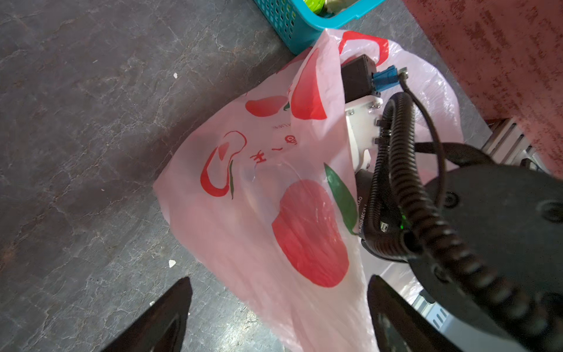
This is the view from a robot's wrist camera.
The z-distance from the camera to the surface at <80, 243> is twenty-four centimetres.
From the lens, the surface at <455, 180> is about eight centimetres away.
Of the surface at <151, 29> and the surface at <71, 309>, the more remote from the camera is the surface at <151, 29>.
